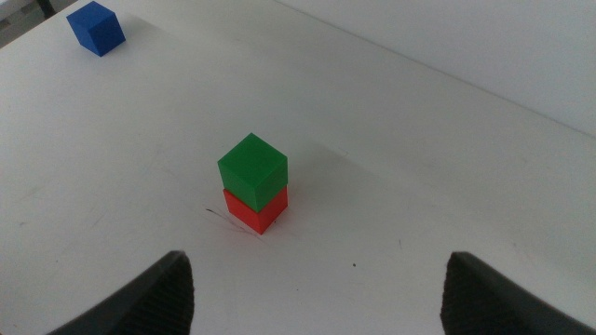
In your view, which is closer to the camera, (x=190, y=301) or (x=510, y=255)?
(x=190, y=301)

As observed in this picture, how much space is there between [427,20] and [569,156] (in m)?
0.263

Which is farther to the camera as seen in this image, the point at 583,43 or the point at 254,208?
the point at 583,43

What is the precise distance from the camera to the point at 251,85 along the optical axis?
0.607m

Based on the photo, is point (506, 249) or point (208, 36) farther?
point (208, 36)

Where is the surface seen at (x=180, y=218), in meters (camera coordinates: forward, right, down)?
(0.501, -0.140, 0.061)

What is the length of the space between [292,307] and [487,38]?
430 millimetres

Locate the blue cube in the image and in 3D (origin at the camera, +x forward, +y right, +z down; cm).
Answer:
(96, 27), at (59.3, -28.3, -19.5)

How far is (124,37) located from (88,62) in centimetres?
6.5

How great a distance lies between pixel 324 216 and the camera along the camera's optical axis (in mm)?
505

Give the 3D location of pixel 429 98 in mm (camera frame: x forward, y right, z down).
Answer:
(614, 191, -100)

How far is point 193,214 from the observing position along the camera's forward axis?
503mm

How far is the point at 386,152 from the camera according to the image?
55.9 cm

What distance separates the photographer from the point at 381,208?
20.15 inches

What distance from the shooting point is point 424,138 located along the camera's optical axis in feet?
1.881

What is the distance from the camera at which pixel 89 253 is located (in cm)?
47.7

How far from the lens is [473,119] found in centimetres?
59.4

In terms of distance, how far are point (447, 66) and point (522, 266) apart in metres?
0.309
